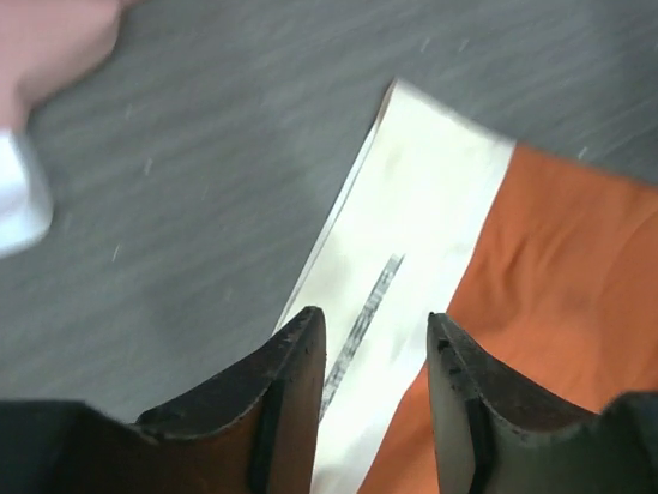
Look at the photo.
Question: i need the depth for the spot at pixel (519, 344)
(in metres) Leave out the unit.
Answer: 0.273

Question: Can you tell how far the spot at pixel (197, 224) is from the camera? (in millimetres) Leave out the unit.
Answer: 253

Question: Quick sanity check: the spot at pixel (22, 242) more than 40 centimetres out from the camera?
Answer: Nope

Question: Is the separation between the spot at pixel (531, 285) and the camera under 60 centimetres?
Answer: Yep

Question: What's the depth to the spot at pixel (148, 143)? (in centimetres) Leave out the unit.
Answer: 25.0

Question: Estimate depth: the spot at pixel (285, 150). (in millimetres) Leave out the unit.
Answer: 259

